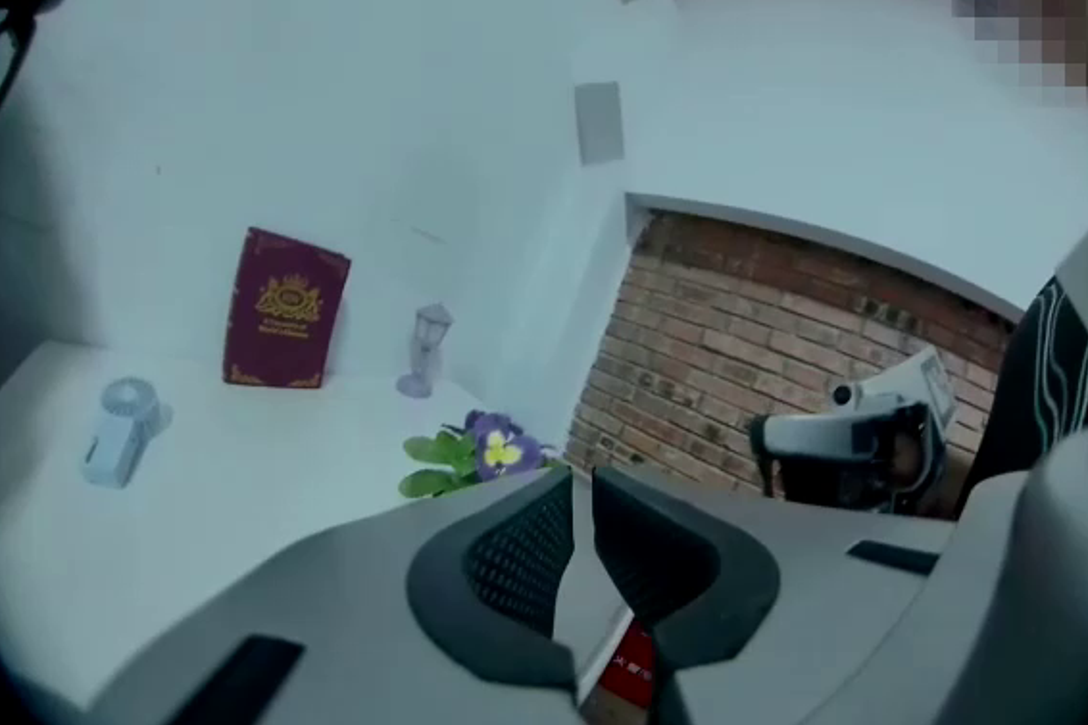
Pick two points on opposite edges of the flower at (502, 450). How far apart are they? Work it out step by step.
Physical size ~ 4.4 cm
Opposite edges: (477, 457), (537, 442)
Size in pixels = sqrt((537 - 477)**2 + (457 - 442)**2) = 62 px
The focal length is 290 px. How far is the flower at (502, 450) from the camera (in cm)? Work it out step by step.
Distance from the camera = focal length * physical size / size in pixels = 290 * 4.4 / 62 = 20.6 cm
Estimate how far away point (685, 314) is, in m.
0.810
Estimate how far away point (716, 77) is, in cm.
67.6
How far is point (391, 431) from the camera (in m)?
0.386
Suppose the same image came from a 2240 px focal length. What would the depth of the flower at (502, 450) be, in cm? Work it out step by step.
Distance from the camera = focal length * physical size / size in pixels = 2240 * 4.4 / 62 = 159.0 cm
